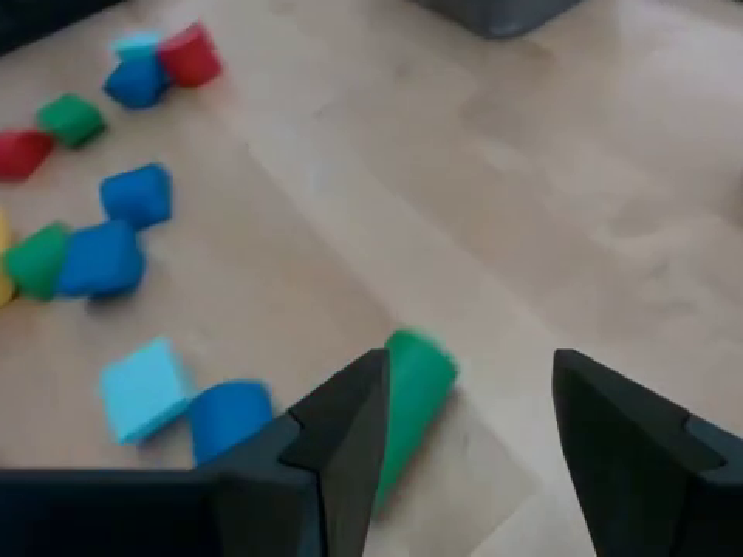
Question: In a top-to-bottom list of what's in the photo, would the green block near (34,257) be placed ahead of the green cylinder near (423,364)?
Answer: Yes

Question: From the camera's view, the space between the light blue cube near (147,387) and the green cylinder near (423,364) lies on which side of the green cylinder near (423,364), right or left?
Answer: Left

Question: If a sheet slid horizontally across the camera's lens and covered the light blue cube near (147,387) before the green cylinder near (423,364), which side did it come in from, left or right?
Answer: Left

